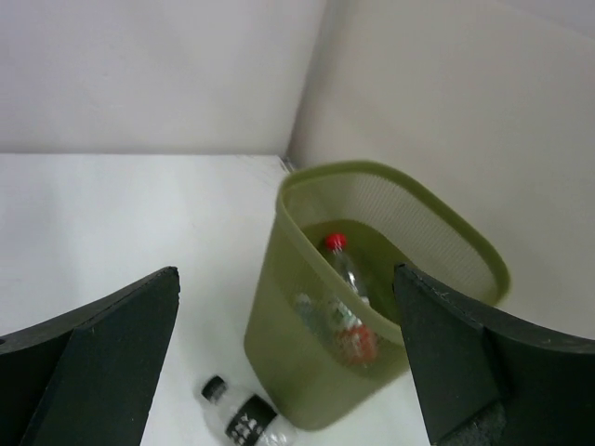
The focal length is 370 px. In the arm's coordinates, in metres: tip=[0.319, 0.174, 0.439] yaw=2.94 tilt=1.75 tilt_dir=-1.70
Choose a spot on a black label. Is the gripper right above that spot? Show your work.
Black label: at (255, 415)
Where the gripper would land: below the picture
Gap right in the picture ≈ 0.071 m
Gap up in the picture ≈ 0.095 m
Picture right, in the arm's axes = (cos(yaw), sin(yaw)) = (cos(2.94), sin(2.94)) = (-0.980, 0.200)
Picture up, in the arm's axes = (-sin(yaw), cos(yaw)) = (-0.200, -0.980)
Move = gap right × picture right + gap up × picture up = 0.071 × (-0.980, 0.200) + 0.095 × (-0.200, -0.980) = (-0.089, -0.079) m
Target = tip + move = (0.319, 0.174) + (-0.089, -0.079) = (0.230, 0.095) m
Distance to move = √((-0.089)² + (-0.079)²) = 0.119 m
Lined up (within 0.02 m)? 0.119 ≥ 0.02, so no
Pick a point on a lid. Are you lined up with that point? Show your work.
Lid: at (216, 386)
Where the gripper would land: below the picture
Gap right in the picture ≈ 0.021 m
Gap up in the picture ≈ 0.136 m
Picture right, in the arm's axes = (cos(yaw), sin(yaw)) = (cos(2.94), sin(2.94)) = (-0.980, 0.200)
Picture up, in the arm's axes = (-sin(yaw), cos(yaw)) = (-0.200, -0.980)
Move = gap right × picture right + gap up × picture up = 0.021 × (-0.980, 0.200) + 0.136 × (-0.200, -0.980) = (-0.048, -0.129) m
Target = tip + move = (0.319, 0.174) + (-0.048, -0.129) = (0.271, 0.045) m
Distance to move = √((-0.048)² + (-0.129)²) = 0.138 m
Lined up (within 0.02 m)? 0.138 ≥ 0.02, so no
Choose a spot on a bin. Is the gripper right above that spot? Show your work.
Bin: at (393, 222)
Where the gripper would land: below the picture
Gap right in the picture ≈ 0.214 m
Gap up in the picture ≈ 0.322 m
Picture right, in the arm's axes = (cos(yaw), sin(yaw)) = (cos(2.94), sin(2.94)) = (-0.980, 0.200)
Picture up, in the arm's axes = (-sin(yaw), cos(yaw)) = (-0.200, -0.980)
Move = gap right × picture right + gap up × picture up = 0.214 × (-0.980, 0.200) + 0.322 × (-0.200, -0.980) = (-0.274, -0.273) m
Target = tip + move = (0.319, 0.174) + (-0.274, -0.273) = (0.045, -0.099) m
Distance to move = √((-0.274)² + (-0.273)²) = 0.387 m
Lined up (within 0.02 m)? 0.387 ≥ 0.02, so no
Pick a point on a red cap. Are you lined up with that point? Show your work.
Red cap: at (336, 241)
Where the gripper would land: below the picture
Gap right in the picture ≈ 0.145 m
Gap up in the picture ≈ 0.316 m
Picture right, in the arm's axes = (cos(yaw), sin(yaw)) = (cos(2.94), sin(2.94)) = (-0.980, 0.200)
Picture up, in the arm's axes = (-sin(yaw), cos(yaw)) = (-0.200, -0.980)
Move = gap right × picture right + gap up × picture up = 0.145 × (-0.980, 0.200) + 0.316 × (-0.200, -0.980) = (-0.205, -0.281) m
Target = tip + move = (0.319, 0.174) + (-0.205, -0.281) = (0.114, -0.107) m
Distance to move = √((-0.205)² + (-0.281)²) = 0.348 m
Lined up (within 0.02 m)? 0.348 ≥ 0.02, so no
